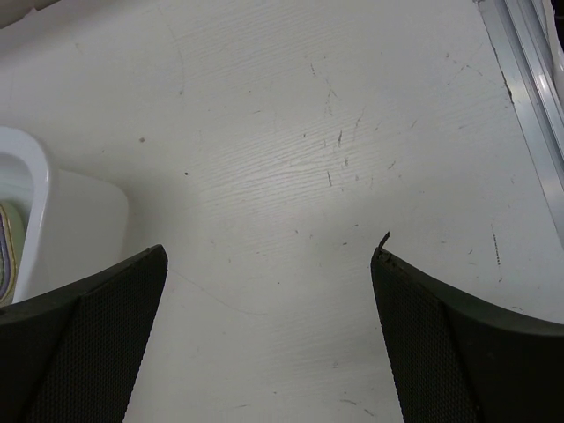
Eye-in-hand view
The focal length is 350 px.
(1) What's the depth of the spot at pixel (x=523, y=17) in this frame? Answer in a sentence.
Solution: Seen from the camera, the spot at pixel (x=523, y=17) lies at a depth of 34.5 cm.
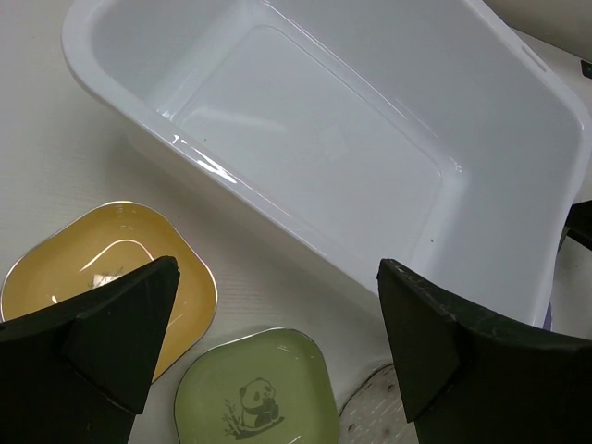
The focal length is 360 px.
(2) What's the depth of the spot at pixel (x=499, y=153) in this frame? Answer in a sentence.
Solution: Seen from the camera, the spot at pixel (x=499, y=153) lies at a depth of 45.1 cm.
